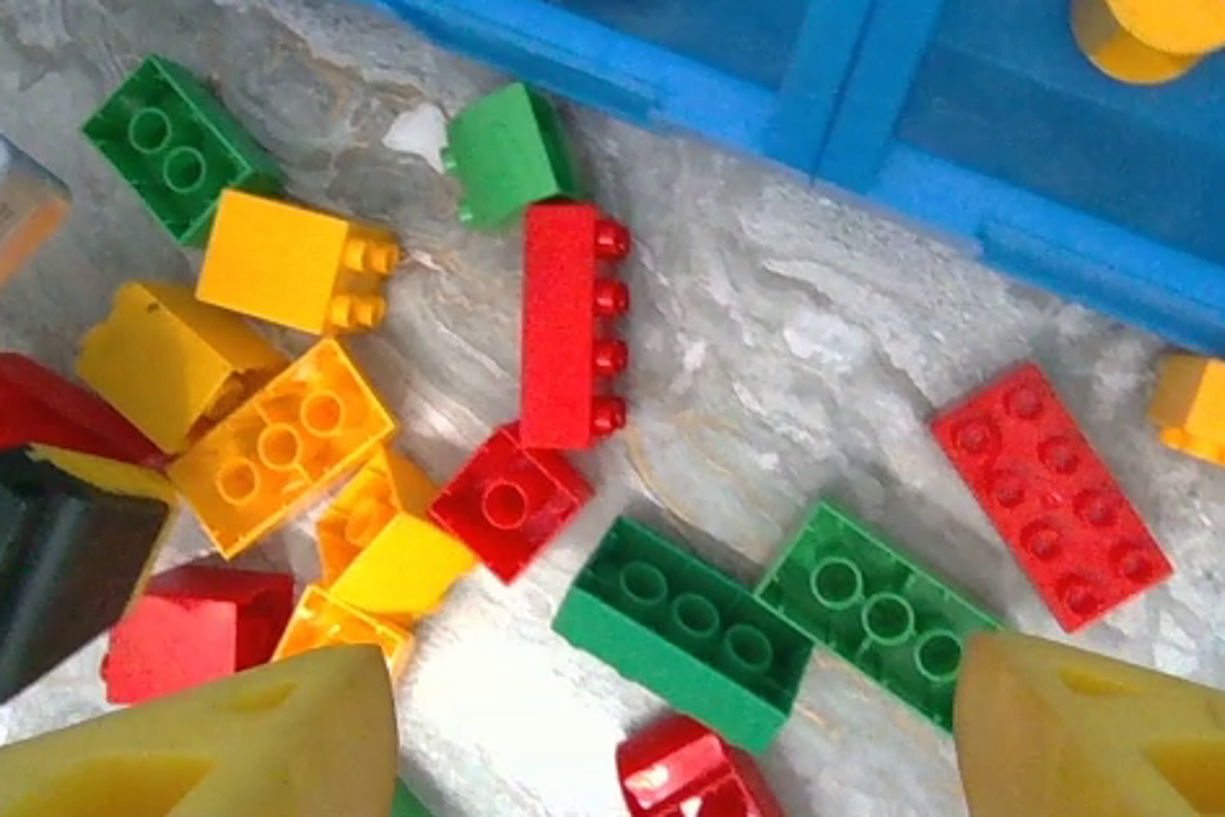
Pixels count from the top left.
Q: With 12 o'clock as straight ahead, which is closer to the direction of the yellow brick located at column 175, row 361 for a viewer in front of the camera looking back at it: 9 o'clock or 3 o'clock?
A: 3 o'clock
Q: If I tell a helper to swap the yellow brick located at column 175, row 361 with the red lego located at column 1073, row 535, in which direction would they carry the red lego located at column 1073, row 535 across the image, right or left?
A: Left
Q: To slide the red lego located at column 1073, row 535 to the nearest side edge of the photo, which way should it move, left or right?
A: Right
